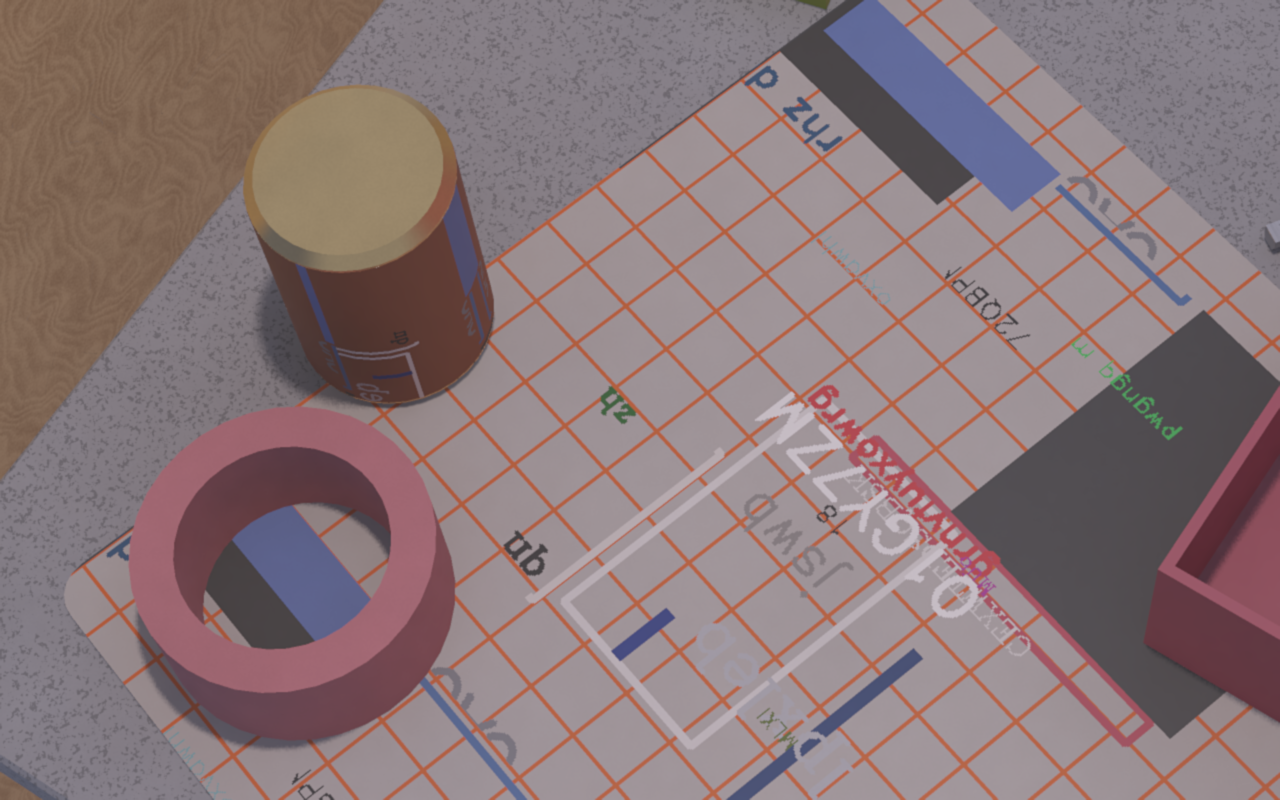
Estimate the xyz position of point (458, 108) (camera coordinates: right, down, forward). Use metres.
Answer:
(-0.071, -0.114, 1.132)

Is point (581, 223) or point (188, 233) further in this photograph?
point (188, 233)

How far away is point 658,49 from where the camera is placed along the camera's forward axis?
1.136m

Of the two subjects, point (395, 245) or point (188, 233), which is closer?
point (395, 245)

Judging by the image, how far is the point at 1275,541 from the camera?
102.0 centimetres

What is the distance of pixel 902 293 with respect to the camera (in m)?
1.078

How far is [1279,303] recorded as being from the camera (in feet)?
3.490

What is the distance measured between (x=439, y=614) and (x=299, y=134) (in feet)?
0.569

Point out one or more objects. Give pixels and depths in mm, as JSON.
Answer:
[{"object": "can", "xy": [371, 242], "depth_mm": 979}]

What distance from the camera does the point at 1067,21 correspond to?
1126 millimetres

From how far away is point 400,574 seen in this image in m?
0.992

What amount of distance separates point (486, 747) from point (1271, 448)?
29.2 cm

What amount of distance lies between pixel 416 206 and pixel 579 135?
15.2cm

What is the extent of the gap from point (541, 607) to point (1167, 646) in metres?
0.220

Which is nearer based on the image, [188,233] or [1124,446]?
[1124,446]

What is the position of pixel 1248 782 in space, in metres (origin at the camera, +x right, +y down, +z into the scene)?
(0.206, 0.130, 0.985)

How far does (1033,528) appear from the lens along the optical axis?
3.388 ft

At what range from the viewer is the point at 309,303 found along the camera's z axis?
101.0cm
